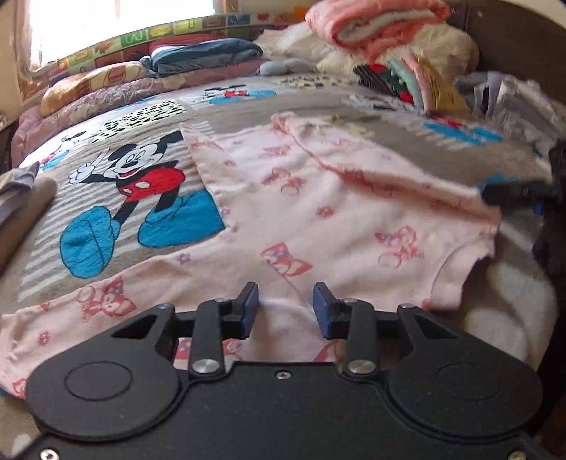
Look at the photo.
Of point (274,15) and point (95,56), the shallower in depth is point (95,56).
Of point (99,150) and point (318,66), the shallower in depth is point (99,150).
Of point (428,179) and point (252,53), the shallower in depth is point (428,179).
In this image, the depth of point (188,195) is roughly 25.8 cm.
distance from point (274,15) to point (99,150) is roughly 163.7 cm
